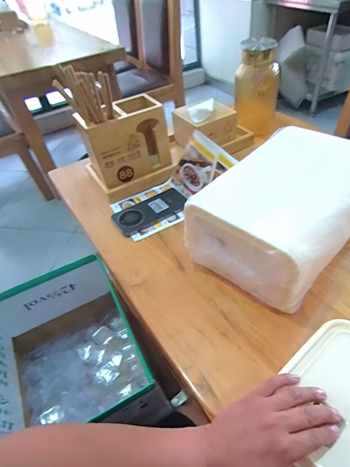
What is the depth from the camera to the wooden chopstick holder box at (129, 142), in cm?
63.1
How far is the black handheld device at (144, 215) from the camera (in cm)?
60.3
